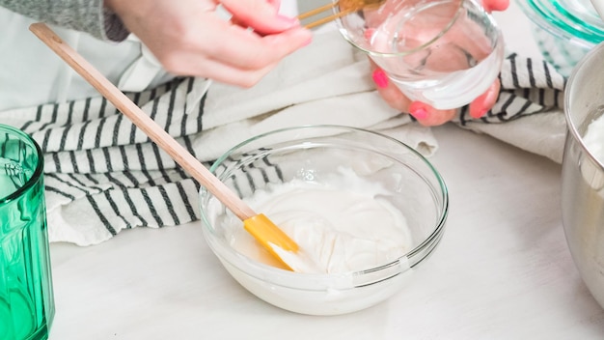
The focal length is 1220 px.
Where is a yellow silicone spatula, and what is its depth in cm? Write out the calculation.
Pixel: (171, 146)
Edge pixels: (32, 24), (290, 268)
Span in pixels = sqrt((290 - 32)^2 + (268 - 24)^2) = 355 px
Actual span ≈ 23.0 cm
Depth = focal length * actual span / span in pixels = 1220 * 23.0 / 355 = 79.0 cm
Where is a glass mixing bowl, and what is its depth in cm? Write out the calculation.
Pixel: (327, 168)
Edge pixels: (202, 216), (447, 209)
Span in pixels = sqrt((447 - 202)^2 + (216 - 209)^2) = 245 px
Actual span ≈ 17.0 cm
Depth = focal length * actual span / span in pixels = 1220 * 17.0 / 245 = 84.7 cm
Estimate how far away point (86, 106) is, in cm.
94.2
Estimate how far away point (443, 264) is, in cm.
82.3
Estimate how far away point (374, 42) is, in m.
0.82
